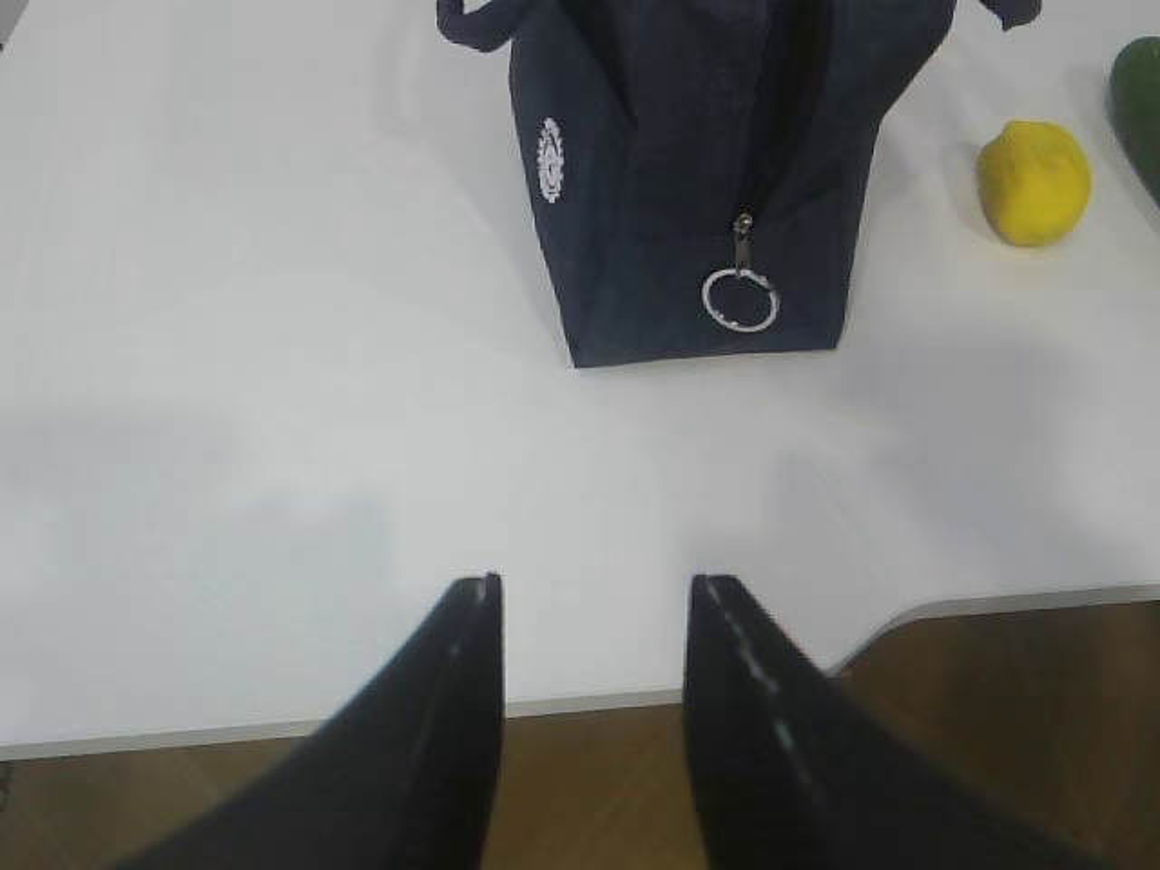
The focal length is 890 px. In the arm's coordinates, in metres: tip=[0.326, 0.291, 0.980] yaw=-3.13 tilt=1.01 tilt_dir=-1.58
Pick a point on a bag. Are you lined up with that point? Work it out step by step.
Bag: at (698, 135)
Where the gripper would land if lowered vertically: below the image
Error right in the image: about 0.040 m
Error up in the image: about 0.216 m
Image right, in the arm's axes = (cos(yaw), sin(yaw)) = (cos(-3.13), sin(-3.13)) = (-1.000, -0.012)
Image up, in the arm's axes = (-sin(yaw), cos(yaw)) = (0.012, -1.000)
Move = error right * image right + error up * image up = 0.040 * (-1.000, -0.012) + 0.216 * (0.012, -1.000) = (-0.037, -0.216) m
Target = tip + move = (0.326, 0.291) + (-0.037, -0.216) = (0.289, 0.075) m
Length of the move = sqrt((-0.037)^2 + (-0.216)^2) = 0.219 m
Lined up (within 0.02 m)? 0.219 >= 0.02, so no
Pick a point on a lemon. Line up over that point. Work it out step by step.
Lemon: at (1034, 171)
Where the gripper would land if lowered vertically: below the image
Error right in the image: about 0.219 m
Error up in the image: about 0.305 m
Image right, in the arm's axes = (cos(yaw), sin(yaw)) = (cos(-3.13), sin(-3.13)) = (-1.000, -0.012)
Image up, in the arm's axes = (-sin(yaw), cos(yaw)) = (0.012, -1.000)
Move = error right * image right + error up * image up = 0.219 * (-1.000, -0.012) + 0.305 * (0.012, -1.000) = (-0.215, -0.308) m
Target = tip + move = (0.326, 0.291) + (-0.215, -0.308) = (0.111, -0.017) m
Length of the move = sqrt((-0.215)^2 + (-0.308)^2) = 0.376 m
Lined up already (within 0.02 m)? 0.376 >= 0.02, so no
